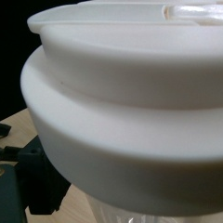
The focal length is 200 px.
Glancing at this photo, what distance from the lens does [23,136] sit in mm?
452

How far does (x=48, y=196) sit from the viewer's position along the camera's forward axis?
7.8cm

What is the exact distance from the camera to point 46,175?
0.245ft

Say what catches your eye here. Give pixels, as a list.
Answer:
- lid [177, 98]

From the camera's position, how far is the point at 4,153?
14.80 inches

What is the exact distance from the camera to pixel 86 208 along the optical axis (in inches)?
11.22
